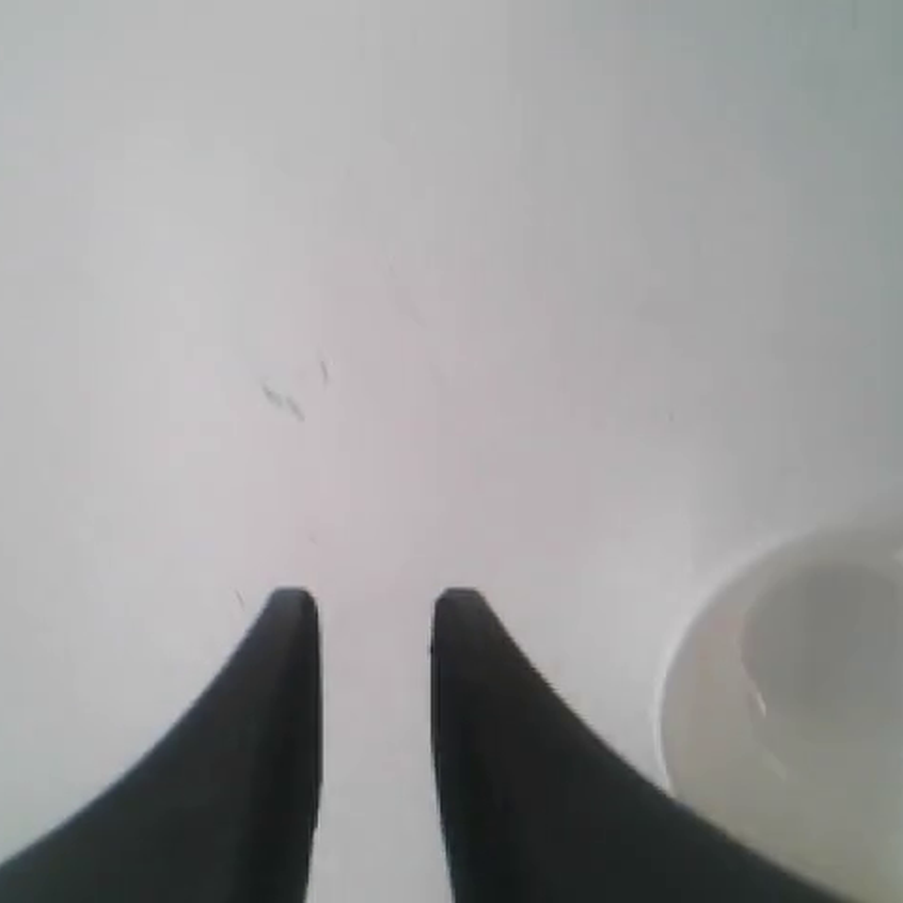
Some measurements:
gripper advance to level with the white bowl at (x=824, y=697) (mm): 134
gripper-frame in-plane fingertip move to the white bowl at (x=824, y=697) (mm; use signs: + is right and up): (139, -109)
